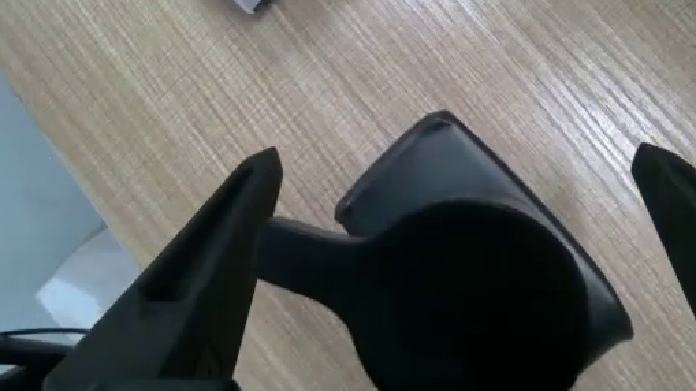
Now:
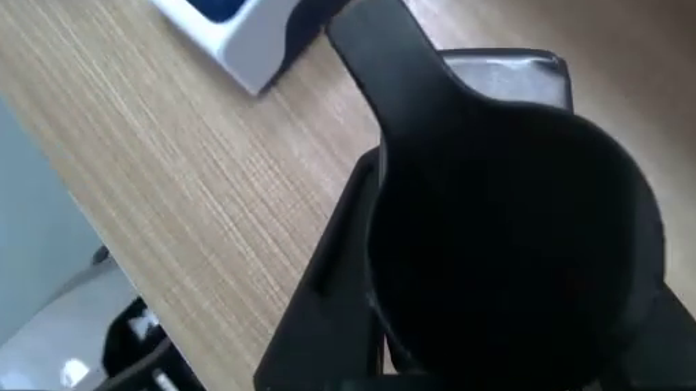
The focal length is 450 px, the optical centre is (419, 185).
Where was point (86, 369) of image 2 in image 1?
hidden
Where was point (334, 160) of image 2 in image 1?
[352, 99]
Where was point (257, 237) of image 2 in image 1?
hidden
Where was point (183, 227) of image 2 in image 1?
[174, 179]
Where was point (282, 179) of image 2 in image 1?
[287, 122]
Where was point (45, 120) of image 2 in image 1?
[11, 48]
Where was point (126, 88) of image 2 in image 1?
[98, 6]
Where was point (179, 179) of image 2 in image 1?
[166, 121]
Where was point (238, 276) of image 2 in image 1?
hidden
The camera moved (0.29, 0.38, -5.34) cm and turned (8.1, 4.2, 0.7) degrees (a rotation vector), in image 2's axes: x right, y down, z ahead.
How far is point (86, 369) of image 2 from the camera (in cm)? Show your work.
In image 1: hidden, so can't triangulate
Depth by eye ≈ 73.5 cm
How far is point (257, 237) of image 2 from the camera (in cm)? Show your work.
In image 1: hidden, so can't triangulate
Depth by eye ≈ 24.9 cm
